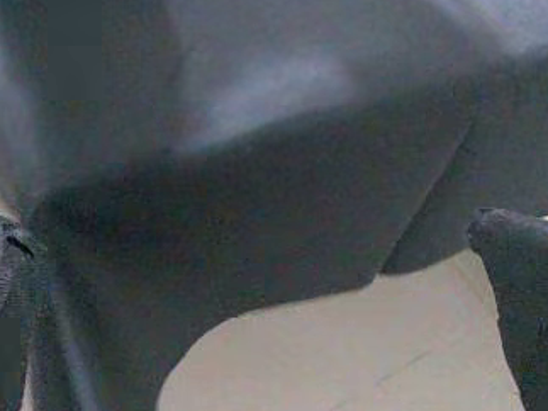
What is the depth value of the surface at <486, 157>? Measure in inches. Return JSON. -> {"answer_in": 10.7}
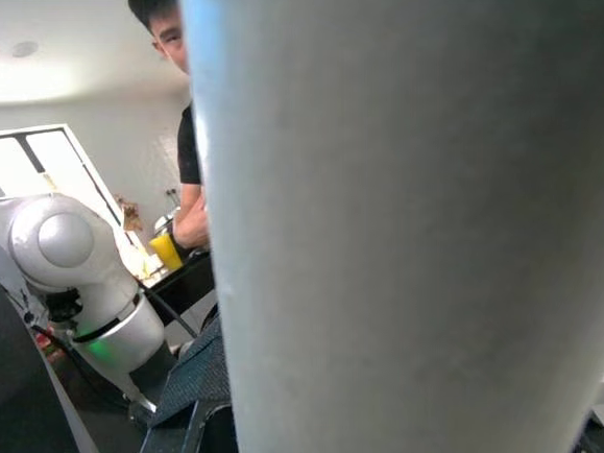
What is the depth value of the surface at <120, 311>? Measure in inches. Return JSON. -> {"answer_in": 14.6}
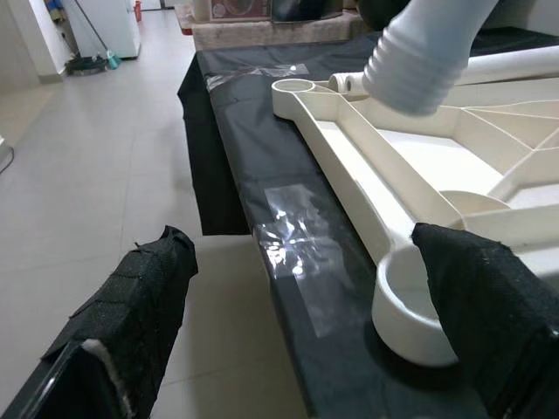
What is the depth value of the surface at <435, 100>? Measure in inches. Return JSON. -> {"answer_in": 7.5}
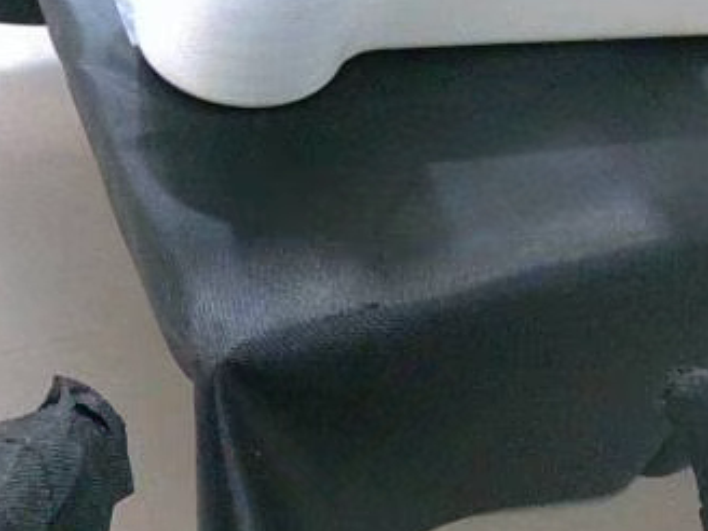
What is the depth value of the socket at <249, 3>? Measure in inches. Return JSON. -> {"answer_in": 8.1}
